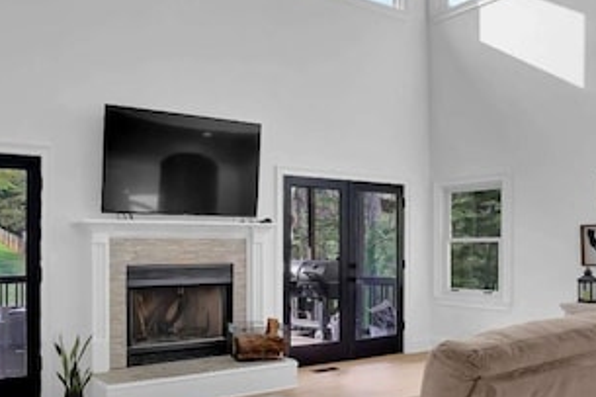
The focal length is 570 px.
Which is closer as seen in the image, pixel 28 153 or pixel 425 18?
pixel 28 153

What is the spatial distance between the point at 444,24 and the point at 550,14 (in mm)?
1250

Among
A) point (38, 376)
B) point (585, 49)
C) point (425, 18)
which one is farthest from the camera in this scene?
point (425, 18)

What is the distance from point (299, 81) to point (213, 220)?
1.90 meters

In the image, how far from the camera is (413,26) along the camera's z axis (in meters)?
7.63

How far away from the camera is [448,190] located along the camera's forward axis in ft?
24.7

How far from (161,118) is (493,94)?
152 inches

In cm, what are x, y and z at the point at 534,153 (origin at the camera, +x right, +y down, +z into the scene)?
(242, -43, 667)

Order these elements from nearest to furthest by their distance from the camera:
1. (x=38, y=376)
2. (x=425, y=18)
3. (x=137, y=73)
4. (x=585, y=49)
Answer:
(x=38, y=376) → (x=137, y=73) → (x=585, y=49) → (x=425, y=18)

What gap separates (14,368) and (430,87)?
19.3 feet

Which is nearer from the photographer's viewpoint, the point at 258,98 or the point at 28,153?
the point at 28,153

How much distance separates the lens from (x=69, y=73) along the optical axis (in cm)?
476

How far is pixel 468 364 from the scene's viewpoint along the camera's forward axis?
1916mm

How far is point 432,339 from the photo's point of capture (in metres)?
7.40

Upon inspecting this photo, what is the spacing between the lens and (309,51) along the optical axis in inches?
258

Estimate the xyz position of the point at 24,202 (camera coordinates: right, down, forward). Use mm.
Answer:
(-2270, 21, 4446)

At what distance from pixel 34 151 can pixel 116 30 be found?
1353 mm

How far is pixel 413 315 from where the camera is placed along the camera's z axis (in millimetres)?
7258

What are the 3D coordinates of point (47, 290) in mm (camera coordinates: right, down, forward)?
(-2092, 757, 4435)

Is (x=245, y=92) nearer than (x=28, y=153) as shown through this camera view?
No

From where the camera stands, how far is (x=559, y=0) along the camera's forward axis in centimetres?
662

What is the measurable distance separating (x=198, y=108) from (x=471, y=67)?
11.2 feet

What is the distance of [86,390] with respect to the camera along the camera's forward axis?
172 inches
